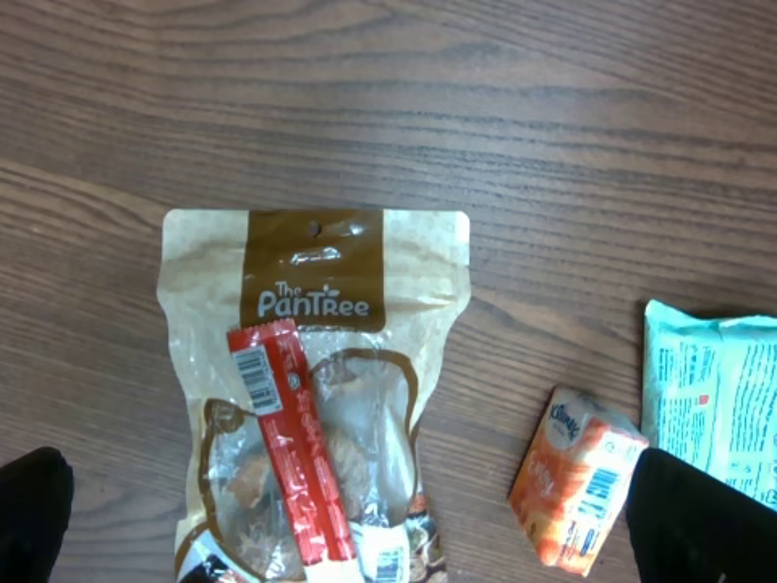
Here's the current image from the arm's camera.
From the camera's view, the packet at column 721, row 405 is on which side of the pouch: right or left? right
From the camera's perspective, is 'to the right of the pouch' a wrong description of where the packet at column 721, row 405 is? no
In pixel coordinates with the origin at the top-left and y increasing downward, which has the smaller y value: the packet at column 721, row 405 or the pouch? the pouch
